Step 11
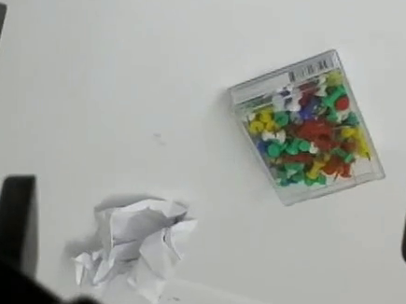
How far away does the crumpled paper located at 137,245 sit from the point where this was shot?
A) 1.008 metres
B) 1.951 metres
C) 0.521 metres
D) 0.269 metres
C
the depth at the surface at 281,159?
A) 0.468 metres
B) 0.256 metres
A
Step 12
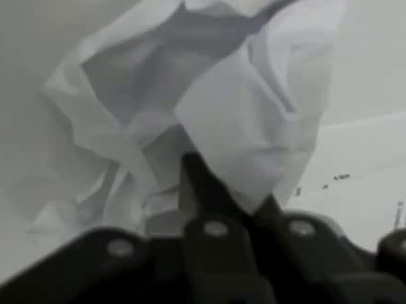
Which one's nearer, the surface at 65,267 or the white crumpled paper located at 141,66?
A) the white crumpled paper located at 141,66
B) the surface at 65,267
B
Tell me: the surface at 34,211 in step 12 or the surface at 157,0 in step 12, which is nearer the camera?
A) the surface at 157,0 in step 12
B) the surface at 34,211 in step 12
A
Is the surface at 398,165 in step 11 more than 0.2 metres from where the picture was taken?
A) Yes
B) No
A
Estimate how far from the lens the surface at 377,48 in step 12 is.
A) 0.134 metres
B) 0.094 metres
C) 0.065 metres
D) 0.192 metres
D
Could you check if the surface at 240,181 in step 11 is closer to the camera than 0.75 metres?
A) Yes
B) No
A
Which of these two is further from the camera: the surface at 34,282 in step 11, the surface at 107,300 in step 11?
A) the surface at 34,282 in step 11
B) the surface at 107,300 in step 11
B
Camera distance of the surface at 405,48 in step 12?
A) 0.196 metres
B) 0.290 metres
A
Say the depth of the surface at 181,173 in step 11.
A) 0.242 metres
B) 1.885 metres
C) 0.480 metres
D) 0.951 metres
C
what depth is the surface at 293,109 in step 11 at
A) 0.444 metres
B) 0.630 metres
A
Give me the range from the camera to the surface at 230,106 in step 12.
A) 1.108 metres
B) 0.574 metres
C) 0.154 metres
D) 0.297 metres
C
